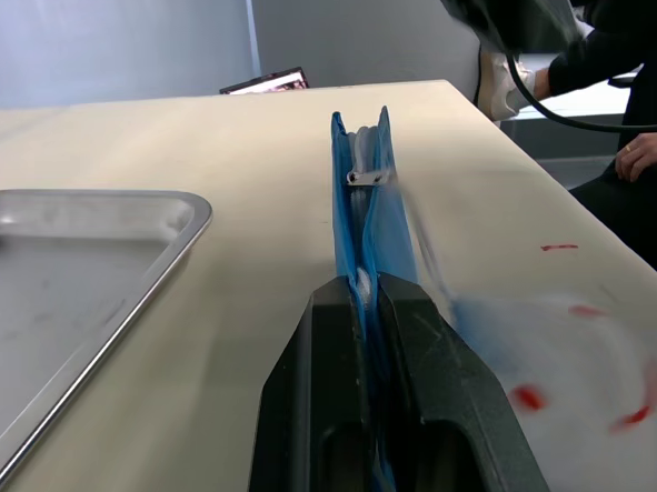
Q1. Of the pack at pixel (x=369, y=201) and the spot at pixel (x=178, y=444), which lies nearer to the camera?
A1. The pack at pixel (x=369, y=201).

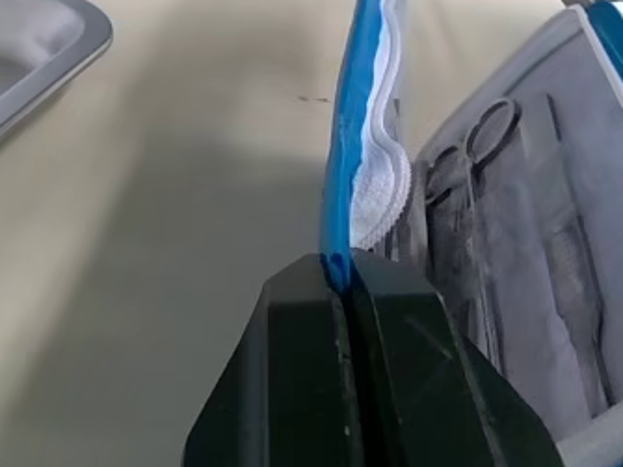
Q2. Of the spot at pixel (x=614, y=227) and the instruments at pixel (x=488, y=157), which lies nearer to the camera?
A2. The spot at pixel (x=614, y=227).

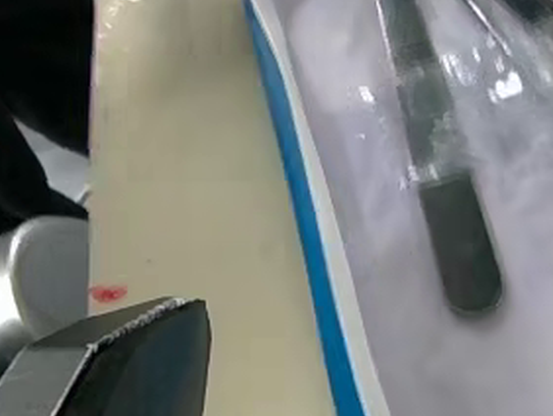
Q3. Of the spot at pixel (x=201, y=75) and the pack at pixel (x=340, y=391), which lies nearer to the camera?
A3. The pack at pixel (x=340, y=391).

